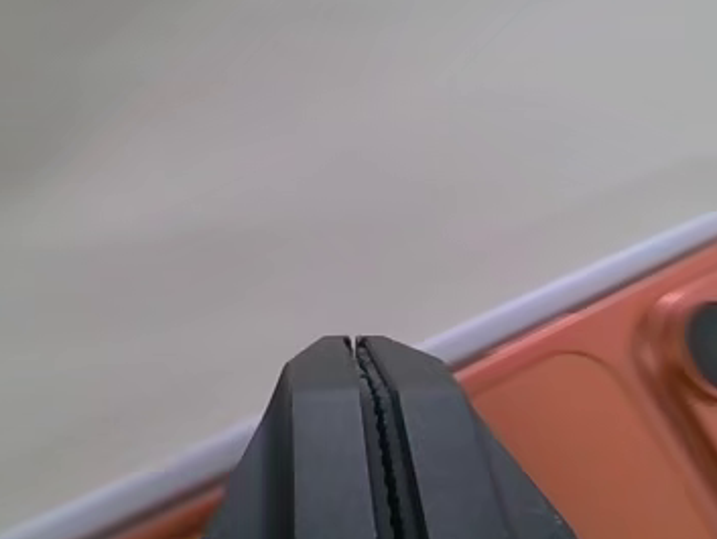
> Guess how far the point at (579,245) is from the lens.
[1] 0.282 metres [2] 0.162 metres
[2]
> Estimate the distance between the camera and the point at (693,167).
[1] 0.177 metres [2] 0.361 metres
[1]
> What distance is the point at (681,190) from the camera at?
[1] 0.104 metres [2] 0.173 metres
[2]
